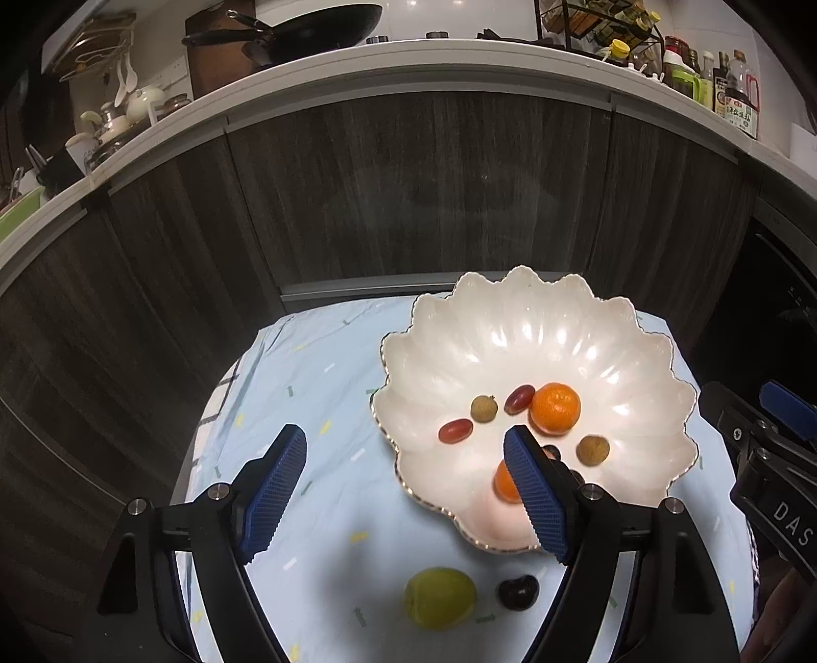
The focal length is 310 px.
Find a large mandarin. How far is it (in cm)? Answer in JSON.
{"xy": [554, 408], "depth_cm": 23.7}
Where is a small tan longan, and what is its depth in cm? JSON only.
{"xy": [484, 408], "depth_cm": 26.2}
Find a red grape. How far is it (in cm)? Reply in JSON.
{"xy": [520, 398], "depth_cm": 26.5}
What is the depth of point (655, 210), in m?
0.394
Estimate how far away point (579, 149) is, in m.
0.352
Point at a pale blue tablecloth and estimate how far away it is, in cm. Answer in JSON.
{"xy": [317, 367], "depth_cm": 33.9}
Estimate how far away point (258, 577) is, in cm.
18.2
